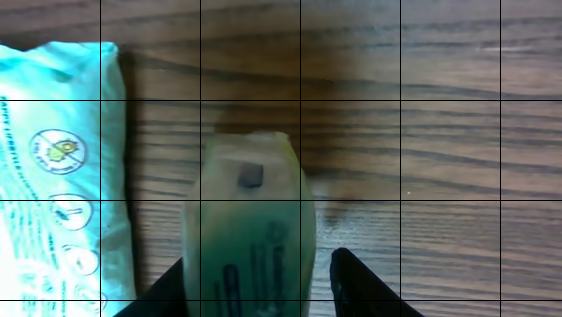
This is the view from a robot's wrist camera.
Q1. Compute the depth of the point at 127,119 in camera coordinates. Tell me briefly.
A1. Approximately 100 millimetres.

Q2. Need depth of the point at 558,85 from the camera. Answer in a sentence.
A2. The point at 558,85 sits about 85 millimetres away.

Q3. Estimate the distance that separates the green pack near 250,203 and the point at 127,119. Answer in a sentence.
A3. It's about 62 millimetres.

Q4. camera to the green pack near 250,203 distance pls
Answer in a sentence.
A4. The camera is 68 millimetres from the green pack near 250,203.

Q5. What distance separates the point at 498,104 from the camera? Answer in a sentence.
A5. The depth is 88 millimetres.

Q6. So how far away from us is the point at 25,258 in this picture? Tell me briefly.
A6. Depth: 96 millimetres.

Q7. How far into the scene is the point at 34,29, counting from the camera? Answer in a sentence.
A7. It's 92 millimetres away.

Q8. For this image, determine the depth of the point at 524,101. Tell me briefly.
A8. Close to 87 millimetres.

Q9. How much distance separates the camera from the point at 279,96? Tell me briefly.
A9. About 93 millimetres.

